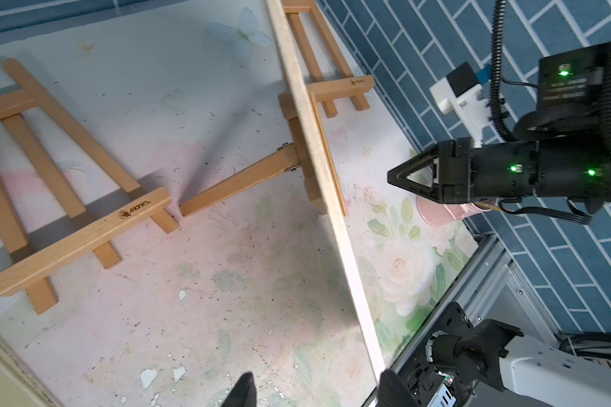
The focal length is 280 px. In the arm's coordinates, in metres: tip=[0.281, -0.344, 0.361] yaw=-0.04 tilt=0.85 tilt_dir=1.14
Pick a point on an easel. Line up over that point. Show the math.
Easel: pixel (25, 275)
Going straight down, the gripper lands at: (217, 324)
Error right in the picture ≈ -0.206 m
Error up in the picture ≈ 0.053 m
Picture right, in the arm's axes = (cos(yaw), sin(yaw)) = (cos(-0.04), sin(-0.04)) = (0.999, -0.040)
Picture up, in the arm's axes = (-sin(yaw), cos(yaw)) = (0.040, 0.999)
Move = error right × picture right + error up × picture up = -0.206 × (0.999, -0.040) + 0.053 × (0.040, 0.999) = (-0.204, 0.061) m
Goal = tip + move = (0.281, -0.344) + (-0.204, 0.061) = (0.077, -0.283) m
Length of the move = √((-0.204)² + 0.061²) = 0.213 m
Lined up already (within 0.02 m)? 0.213 ≥ 0.02, so no
